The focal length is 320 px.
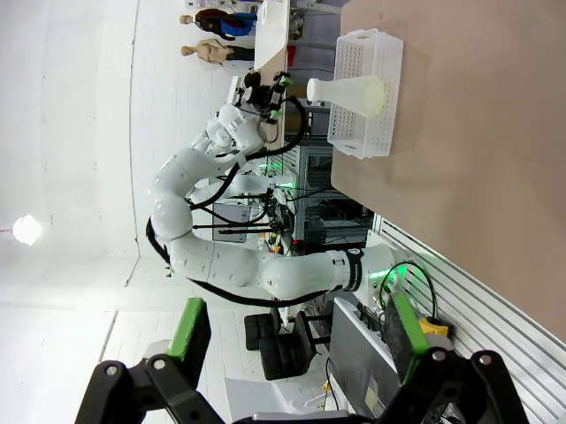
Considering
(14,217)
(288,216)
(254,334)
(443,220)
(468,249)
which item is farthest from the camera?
(14,217)

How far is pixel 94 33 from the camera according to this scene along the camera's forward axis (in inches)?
140.46

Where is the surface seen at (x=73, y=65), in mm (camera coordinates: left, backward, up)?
(3112, -3636, 2237)

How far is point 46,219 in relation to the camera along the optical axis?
4.203m

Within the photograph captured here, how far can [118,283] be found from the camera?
4.099 m

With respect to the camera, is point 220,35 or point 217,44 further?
point 217,44

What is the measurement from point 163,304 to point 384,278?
3.576 metres

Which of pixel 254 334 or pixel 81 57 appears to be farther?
pixel 81 57

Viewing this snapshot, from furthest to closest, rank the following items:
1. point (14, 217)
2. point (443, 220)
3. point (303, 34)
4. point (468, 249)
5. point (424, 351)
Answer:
point (14, 217)
point (303, 34)
point (443, 220)
point (468, 249)
point (424, 351)

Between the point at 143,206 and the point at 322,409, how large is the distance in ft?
14.173

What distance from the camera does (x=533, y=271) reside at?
0.338 m

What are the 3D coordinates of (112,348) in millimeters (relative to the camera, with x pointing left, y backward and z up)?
(1833, -2887, -1403)

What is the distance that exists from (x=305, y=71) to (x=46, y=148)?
13.035 feet

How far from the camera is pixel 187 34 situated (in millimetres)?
3998

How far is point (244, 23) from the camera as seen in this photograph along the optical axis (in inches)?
139.26

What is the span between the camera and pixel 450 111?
1.603ft

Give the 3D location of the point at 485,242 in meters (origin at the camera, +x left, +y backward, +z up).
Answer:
(-0.312, -0.432, -0.039)

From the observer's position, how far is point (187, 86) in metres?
4.263

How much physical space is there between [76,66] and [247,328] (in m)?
4.343

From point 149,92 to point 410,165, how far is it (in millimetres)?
4502

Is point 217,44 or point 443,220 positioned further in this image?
point 217,44

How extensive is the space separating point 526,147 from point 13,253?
6.369m

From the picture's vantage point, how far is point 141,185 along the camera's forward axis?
14.942 ft
